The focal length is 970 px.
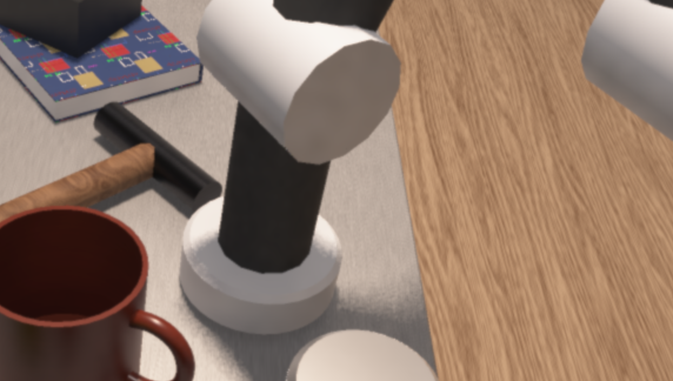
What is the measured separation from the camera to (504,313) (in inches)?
68.91

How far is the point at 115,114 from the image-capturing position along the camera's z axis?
697 millimetres

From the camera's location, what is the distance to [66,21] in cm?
73.5

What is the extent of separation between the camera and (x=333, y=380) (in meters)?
0.44

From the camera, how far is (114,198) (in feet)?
2.19

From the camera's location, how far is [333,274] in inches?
23.76

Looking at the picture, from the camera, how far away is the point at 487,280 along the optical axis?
1.81 m

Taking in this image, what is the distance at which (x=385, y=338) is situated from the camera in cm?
46.6

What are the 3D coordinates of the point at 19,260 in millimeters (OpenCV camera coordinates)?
(-174, 38, 533)

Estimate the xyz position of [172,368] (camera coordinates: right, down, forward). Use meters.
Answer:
(-0.096, 0.104, 0.566)

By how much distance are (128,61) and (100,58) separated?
2.2 cm

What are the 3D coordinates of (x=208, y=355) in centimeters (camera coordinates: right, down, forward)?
(-7.6, 9.9, 57.9)

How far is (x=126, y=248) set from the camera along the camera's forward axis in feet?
1.73
